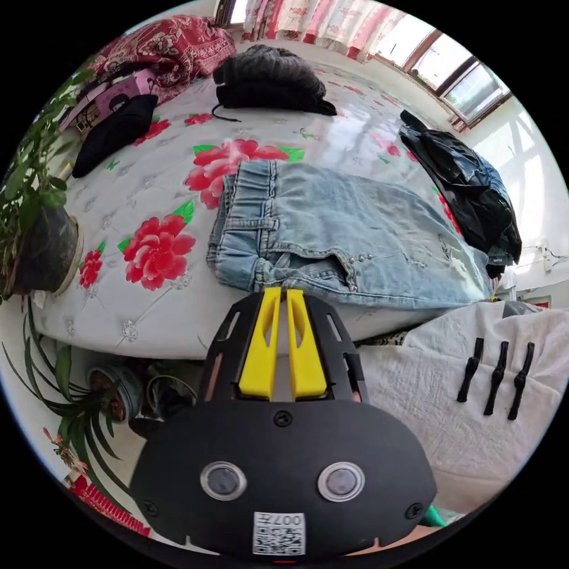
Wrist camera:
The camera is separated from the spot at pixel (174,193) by 210 mm.
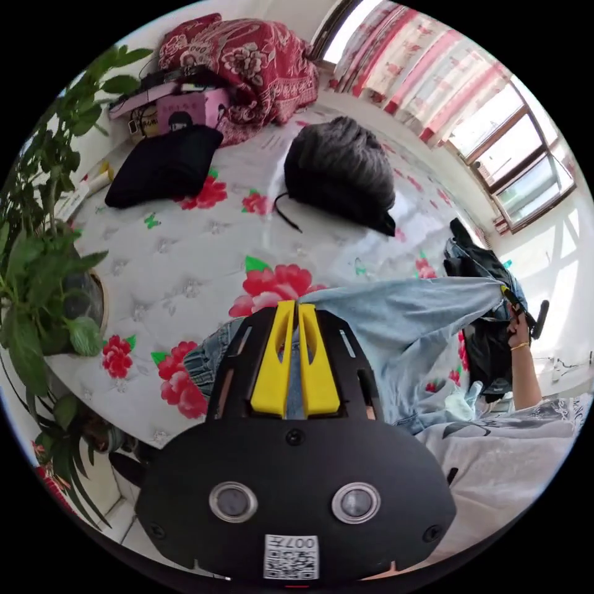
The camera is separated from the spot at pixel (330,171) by 314 mm.
